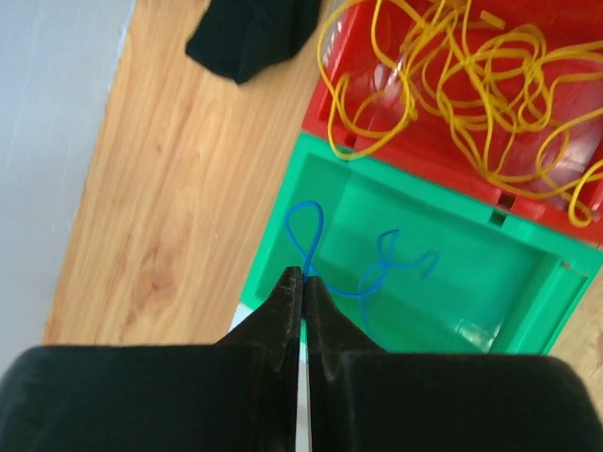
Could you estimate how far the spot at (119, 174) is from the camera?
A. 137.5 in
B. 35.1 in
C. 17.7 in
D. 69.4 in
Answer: C. 17.7 in
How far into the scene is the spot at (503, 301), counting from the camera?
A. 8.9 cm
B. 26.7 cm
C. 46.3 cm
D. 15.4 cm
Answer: B. 26.7 cm
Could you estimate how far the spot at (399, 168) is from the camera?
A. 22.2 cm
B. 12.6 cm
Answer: A. 22.2 cm
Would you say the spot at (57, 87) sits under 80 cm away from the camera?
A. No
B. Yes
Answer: B. Yes
